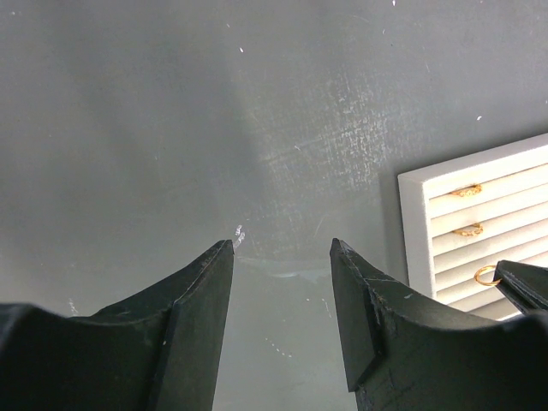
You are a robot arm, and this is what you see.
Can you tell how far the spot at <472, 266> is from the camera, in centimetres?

Measured from the camera, the spot at <472, 266> is 26.4 cm away.

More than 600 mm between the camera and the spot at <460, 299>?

No.

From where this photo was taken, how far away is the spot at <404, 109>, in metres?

The camera sees the spot at <404, 109> at a depth of 0.234 m.

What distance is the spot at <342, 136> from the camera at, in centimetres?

From the lens, the spot at <342, 136> is about 22.7 cm away.

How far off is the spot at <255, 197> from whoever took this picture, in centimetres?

Along the camera's viewing axis, the spot at <255, 197> is 22.3 cm out.

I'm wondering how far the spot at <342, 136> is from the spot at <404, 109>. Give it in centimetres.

The 3D distance between the spot at <404, 109> and the spot at <342, 136> comes to 5.0 cm.

